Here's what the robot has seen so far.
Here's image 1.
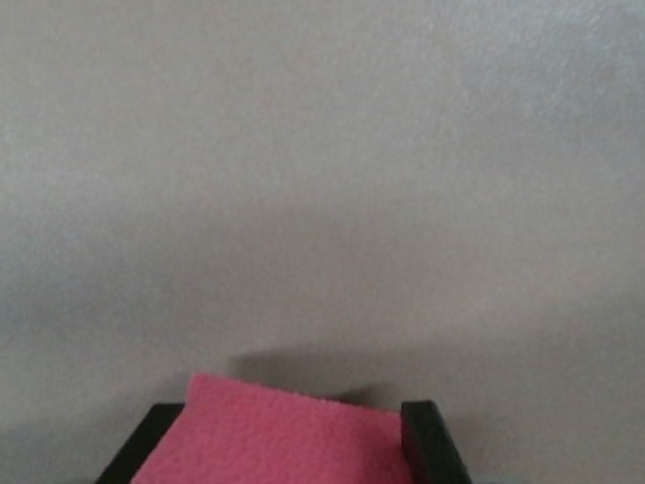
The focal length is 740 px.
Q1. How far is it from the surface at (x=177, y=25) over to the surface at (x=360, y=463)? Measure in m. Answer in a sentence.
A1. The Euclidean distance from the surface at (x=177, y=25) to the surface at (x=360, y=463) measures 0.107 metres.

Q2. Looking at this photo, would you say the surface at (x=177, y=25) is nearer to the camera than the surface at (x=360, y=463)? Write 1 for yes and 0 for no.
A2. 0

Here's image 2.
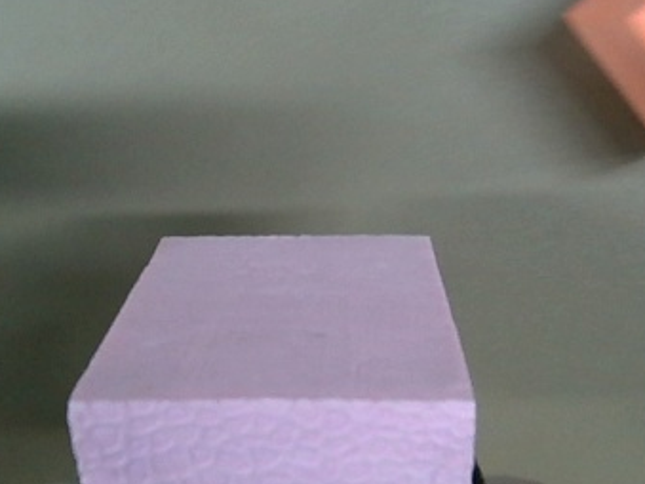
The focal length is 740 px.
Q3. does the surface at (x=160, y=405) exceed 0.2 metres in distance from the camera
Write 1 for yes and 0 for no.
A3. 0

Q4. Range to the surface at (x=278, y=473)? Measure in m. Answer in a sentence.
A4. Relative to the camera, the surface at (x=278, y=473) sits at a depth of 0.115 metres.

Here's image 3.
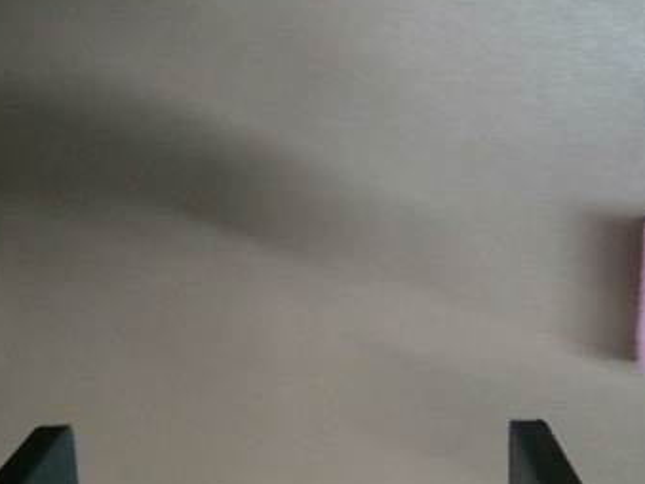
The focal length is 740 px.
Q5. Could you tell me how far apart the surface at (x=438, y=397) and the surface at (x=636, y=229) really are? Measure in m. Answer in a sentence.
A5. The distance of the surface at (x=438, y=397) from the surface at (x=636, y=229) is about 0.099 metres.

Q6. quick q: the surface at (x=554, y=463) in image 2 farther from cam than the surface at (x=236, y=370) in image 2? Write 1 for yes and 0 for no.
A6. 1

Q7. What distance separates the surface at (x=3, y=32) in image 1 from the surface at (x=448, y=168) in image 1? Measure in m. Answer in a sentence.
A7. The straight-line distance between the surface at (x=3, y=32) in image 1 and the surface at (x=448, y=168) in image 1 is 0.113 metres.

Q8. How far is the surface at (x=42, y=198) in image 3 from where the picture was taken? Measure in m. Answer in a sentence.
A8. The surface at (x=42, y=198) in image 3 has a depth from the camera of 0.272 metres.

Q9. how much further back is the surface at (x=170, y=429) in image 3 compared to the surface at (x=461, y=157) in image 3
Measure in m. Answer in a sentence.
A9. Behind the surface at (x=461, y=157) in image 3, at a greater camera distance, sits the surface at (x=170, y=429) in image 3, by 0.046 metres.

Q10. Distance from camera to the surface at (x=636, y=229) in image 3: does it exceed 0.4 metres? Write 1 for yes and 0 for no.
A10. 0

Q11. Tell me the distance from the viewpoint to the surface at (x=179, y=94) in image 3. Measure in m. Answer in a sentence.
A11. The surface at (x=179, y=94) in image 3 lies at roughly 0.256 metres from the camera.

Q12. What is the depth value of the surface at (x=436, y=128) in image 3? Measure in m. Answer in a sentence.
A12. The camera sees the surface at (x=436, y=128) in image 3 at a depth of 0.256 metres.

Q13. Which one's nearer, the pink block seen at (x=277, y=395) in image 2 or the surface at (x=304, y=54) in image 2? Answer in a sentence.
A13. Comparing the pink block seen at (x=277, y=395) in image 2 and the surface at (x=304, y=54) in image 2, the smaller distance from the camera belongs to the pink block seen at (x=277, y=395) in image 2.

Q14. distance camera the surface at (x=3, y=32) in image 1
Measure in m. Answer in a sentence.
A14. The surface at (x=3, y=32) in image 1 appears at a camera distance of 0.176 metres.

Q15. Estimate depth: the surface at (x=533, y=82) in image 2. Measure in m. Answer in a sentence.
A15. The depth of the surface at (x=533, y=82) in image 2 is 0.239 metres.

